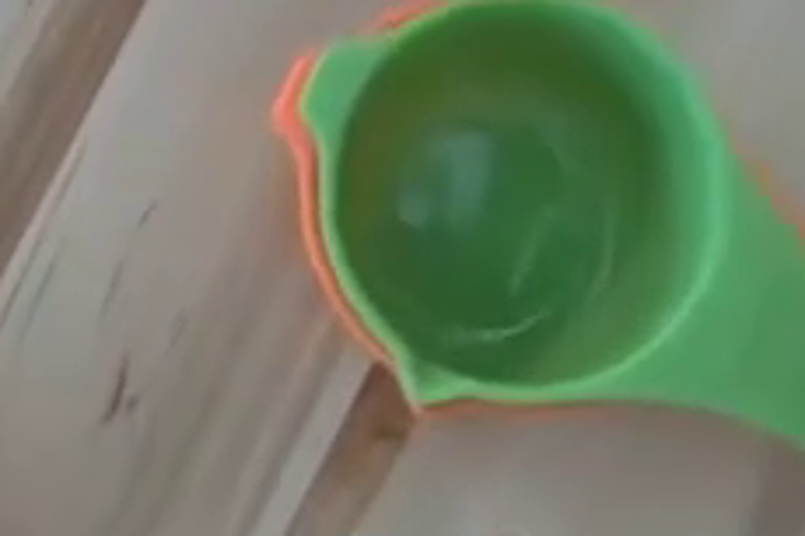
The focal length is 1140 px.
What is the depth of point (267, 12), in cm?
27.3
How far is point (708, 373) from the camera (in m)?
0.224
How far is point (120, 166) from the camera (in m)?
0.271
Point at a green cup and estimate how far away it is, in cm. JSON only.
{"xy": [565, 264], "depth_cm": 26.6}
